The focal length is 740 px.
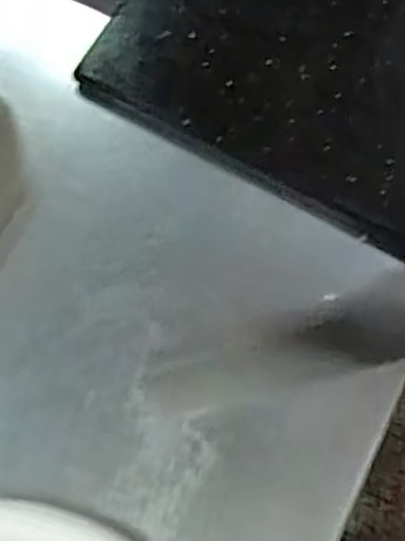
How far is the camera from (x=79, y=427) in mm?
499

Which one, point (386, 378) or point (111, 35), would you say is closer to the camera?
point (386, 378)

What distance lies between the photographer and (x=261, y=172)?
536 millimetres

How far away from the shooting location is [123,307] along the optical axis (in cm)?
52.1

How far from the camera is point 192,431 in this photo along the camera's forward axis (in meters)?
0.504

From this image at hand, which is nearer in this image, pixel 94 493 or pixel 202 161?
pixel 94 493

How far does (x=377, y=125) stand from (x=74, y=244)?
238mm

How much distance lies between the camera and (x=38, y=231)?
21.33 inches

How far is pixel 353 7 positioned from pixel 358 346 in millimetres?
263

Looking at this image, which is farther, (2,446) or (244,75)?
(244,75)

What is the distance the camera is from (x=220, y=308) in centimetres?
52.2

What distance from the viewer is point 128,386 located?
50.9cm

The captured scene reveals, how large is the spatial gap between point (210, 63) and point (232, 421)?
0.257m

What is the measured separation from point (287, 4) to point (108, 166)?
0.616 feet

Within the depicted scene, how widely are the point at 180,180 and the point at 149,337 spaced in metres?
0.115

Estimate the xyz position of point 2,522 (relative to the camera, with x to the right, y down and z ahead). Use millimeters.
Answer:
(-119, 148, 475)

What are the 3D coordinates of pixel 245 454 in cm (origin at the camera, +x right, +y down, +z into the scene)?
(2.8, 11.7, 49.9)

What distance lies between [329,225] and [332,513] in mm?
188

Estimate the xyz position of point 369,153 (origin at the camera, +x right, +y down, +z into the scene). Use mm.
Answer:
(121, -85, 528)

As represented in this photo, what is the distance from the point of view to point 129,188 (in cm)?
54.5

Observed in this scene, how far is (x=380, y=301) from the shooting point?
50.8 cm
